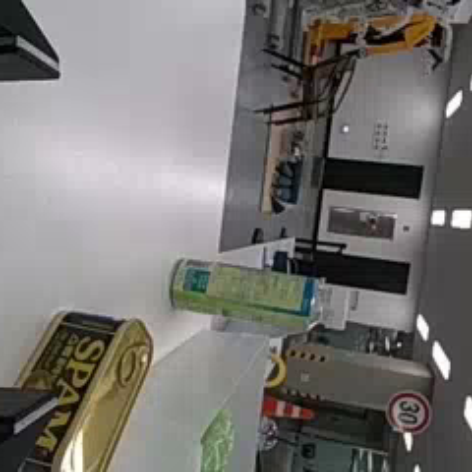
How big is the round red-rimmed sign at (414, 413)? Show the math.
True span ≈ 46.2 cm
Endpoints: (386, 413), (431, 413)
Apparent span = 431 − 386 = 45 px
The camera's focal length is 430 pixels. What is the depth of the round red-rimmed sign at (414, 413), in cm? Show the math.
Depth = focal length × true span / apparent span = 430 × 46.2 / 45 = 441.5 cm
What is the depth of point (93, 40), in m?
0.277
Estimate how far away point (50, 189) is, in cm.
25.2
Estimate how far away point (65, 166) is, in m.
0.264
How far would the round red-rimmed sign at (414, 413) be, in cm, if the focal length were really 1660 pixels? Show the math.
Depth = focal length × true span / apparent span = 1660 × 46.2 / 45 = 1704.3 cm
